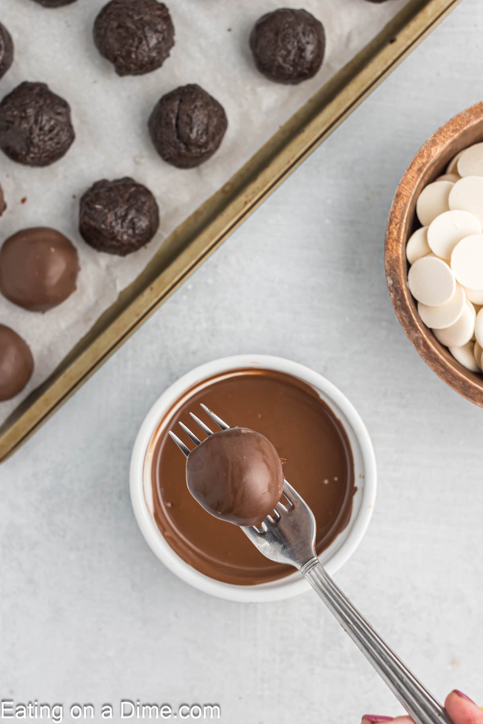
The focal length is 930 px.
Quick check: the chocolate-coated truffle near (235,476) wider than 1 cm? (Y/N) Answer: Y
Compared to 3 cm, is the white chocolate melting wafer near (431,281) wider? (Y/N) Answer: N
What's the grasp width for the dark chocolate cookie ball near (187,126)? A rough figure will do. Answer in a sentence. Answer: A grasp on the dark chocolate cookie ball near (187,126) requires a jaw opening of about 3 cm.
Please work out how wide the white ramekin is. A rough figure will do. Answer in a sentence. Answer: From the image, the width of the white ramekin is estimated at 9 cm.
